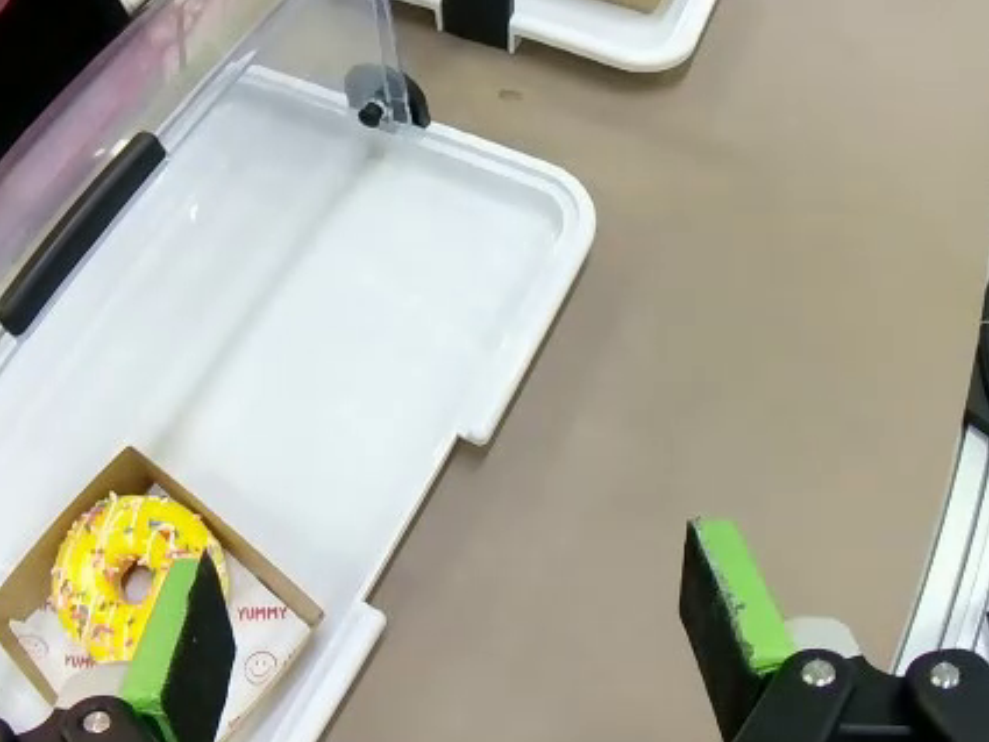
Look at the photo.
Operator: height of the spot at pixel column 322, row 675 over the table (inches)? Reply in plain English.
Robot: It's 1.1 inches up.
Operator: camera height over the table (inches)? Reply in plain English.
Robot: It's 17.0 inches up.
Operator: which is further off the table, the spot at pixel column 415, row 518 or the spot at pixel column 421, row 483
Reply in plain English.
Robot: The spot at pixel column 421, row 483 is higher.
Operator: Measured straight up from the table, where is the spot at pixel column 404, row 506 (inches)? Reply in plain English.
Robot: Its height is 0.6 inches.
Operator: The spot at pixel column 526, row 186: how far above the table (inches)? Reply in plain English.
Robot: It's 0.8 inches up.
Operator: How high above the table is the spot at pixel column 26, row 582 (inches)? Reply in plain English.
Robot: Its height is 1.1 inches.
